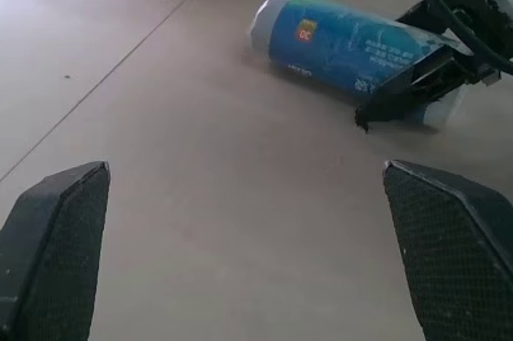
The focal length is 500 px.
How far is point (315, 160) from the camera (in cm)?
30.6
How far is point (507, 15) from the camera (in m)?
0.259
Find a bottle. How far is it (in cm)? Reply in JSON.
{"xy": [351, 50], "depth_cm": 31.8}
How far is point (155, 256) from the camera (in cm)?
26.7
